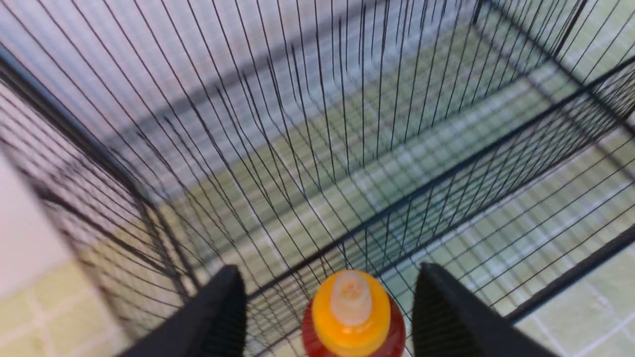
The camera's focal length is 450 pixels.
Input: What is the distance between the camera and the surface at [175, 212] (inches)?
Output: 15.9 inches
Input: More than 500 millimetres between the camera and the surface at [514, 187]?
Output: No
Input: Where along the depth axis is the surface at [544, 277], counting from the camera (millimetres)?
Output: 362 millimetres
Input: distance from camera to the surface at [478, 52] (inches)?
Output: 18.2 inches
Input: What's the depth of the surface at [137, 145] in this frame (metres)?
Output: 0.328 metres
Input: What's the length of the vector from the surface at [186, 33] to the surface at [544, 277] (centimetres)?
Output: 32.4 centimetres
